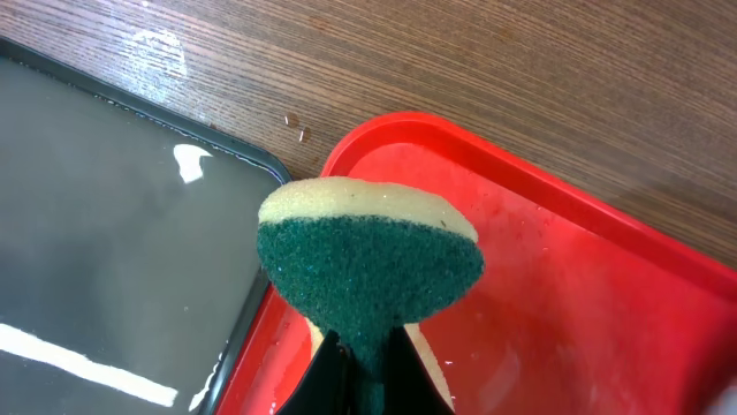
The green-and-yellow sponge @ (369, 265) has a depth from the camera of 3.3 inches.
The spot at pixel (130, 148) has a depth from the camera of 7.5 inches.
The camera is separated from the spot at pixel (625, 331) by 9.2 inches.
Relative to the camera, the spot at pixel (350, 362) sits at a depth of 3.2 inches.
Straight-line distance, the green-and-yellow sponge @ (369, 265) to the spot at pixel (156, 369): 7.0 inches.
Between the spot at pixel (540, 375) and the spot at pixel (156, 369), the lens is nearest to the spot at pixel (156, 369).
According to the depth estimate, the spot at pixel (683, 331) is 9.5 inches from the camera.
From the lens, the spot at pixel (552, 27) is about 8.7 inches away.
